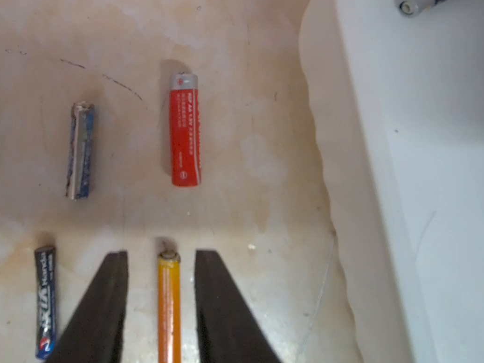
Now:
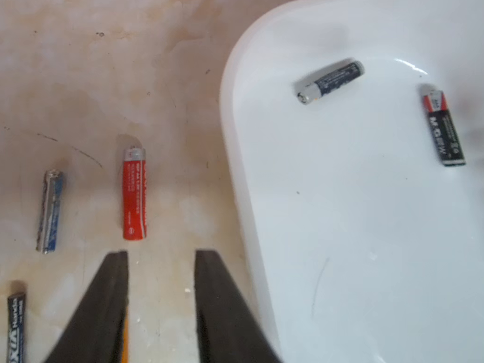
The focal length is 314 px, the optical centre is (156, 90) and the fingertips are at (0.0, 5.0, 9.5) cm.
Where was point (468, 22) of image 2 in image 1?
out of view
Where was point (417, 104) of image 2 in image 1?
out of view
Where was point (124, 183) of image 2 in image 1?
[172, 117]
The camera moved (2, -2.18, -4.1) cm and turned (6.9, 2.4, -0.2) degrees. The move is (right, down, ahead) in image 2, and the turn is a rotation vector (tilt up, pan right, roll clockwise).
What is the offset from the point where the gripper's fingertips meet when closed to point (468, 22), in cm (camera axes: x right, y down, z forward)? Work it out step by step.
In image 1: out of view, so can't triangulate
Depth ≈ 16.2 cm
Right of the camera ≈ 16.2 cm
Down from the camera ≈ -3.3 cm
From the fingertips = (right, down, depth) − fingertips = (16.2, -3.3, 16.2) − (0.0, 5.0, 9.5) = (16.2, -8.3, 6.7) cm
Is that point where the fingertips would close? no
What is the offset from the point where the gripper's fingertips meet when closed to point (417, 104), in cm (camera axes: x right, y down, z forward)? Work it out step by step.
In image 1: out of view, so can't triangulate
Depth ≈ 19.5 cm
Right of the camera = (x − centre x) × depth / focal length = (417 − 156) × 19.5 / 314 = 16.2 cm
Down from the camera = (y − centre y) × depth / focal length = (104 − 90) × 19.5 / 314 = 0.9 cm
From the fingertips = (right, down, depth) − fingertips = (16.2, 0.9, 19.5) − (0.0, 5.0, 9.5) = (16.2, -4.1, 10.0) cm
Is that point where the fingertips would close? no
